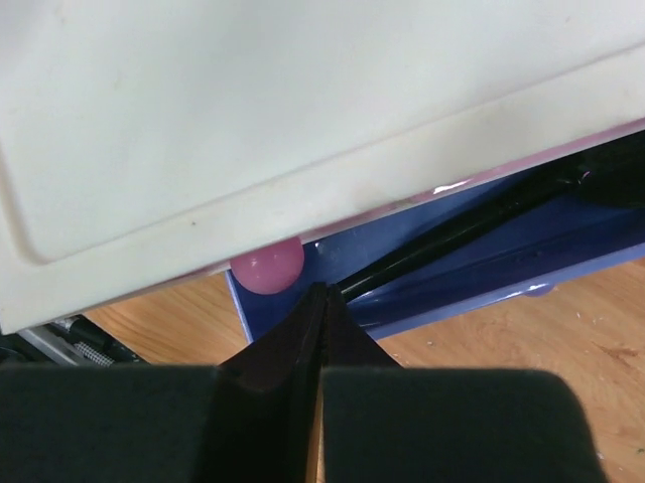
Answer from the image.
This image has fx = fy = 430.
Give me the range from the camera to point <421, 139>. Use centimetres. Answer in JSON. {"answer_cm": 7.3}
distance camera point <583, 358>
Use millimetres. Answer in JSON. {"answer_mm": 281}
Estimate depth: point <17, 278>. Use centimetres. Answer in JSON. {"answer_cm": 8.2}
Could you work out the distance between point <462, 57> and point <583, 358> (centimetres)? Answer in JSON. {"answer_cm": 27.9}
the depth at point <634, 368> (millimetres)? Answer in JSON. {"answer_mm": 274}
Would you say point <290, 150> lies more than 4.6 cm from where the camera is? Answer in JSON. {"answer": true}
